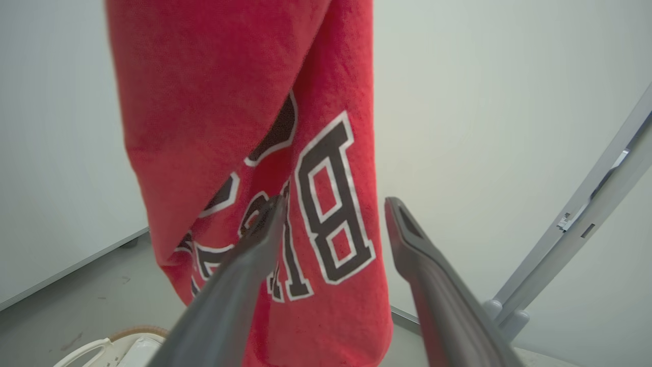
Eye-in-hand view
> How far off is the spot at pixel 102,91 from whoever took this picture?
47.1 cm
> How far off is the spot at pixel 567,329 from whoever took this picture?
57.0 cm
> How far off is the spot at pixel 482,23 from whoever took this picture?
43.6 cm
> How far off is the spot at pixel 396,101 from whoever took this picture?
52.8 cm
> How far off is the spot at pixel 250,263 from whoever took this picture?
7.8 cm
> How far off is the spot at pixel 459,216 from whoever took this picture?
56.7 cm
